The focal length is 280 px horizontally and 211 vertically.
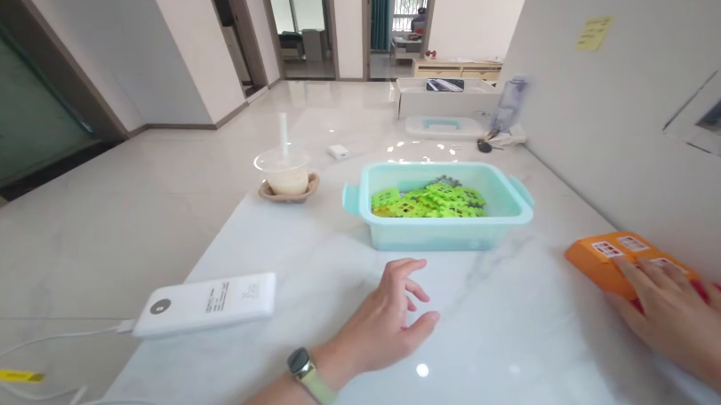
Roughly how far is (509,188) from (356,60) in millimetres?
4044

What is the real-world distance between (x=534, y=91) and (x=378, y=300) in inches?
30.96

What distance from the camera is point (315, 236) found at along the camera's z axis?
501 mm

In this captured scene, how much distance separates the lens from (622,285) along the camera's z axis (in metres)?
0.377

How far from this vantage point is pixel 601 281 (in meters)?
0.399

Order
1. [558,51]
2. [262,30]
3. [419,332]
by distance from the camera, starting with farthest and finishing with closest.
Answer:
1. [262,30]
2. [558,51]
3. [419,332]

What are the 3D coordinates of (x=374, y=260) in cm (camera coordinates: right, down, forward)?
(2.3, 11.5, 45.9)

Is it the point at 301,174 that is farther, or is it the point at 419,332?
the point at 301,174

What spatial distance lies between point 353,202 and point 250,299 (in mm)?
207

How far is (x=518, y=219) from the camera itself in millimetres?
380

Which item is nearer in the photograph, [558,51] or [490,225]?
[490,225]

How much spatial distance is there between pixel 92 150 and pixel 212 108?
56.45 inches

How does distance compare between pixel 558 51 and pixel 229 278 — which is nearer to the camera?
pixel 229 278

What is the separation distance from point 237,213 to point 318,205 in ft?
0.504

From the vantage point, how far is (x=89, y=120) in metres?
2.396

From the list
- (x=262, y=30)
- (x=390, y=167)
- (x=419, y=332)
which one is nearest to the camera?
(x=419, y=332)

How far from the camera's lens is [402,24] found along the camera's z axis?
18.845 feet

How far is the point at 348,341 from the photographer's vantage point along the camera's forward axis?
1.047 ft

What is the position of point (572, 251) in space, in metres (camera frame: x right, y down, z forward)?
(0.323, 0.097, 0.425)

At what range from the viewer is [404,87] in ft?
3.357

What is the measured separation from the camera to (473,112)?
94.1cm

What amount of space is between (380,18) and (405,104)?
654.7 centimetres

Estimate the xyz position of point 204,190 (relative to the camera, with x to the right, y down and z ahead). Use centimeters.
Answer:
(-105.9, -11.8, 194.6)
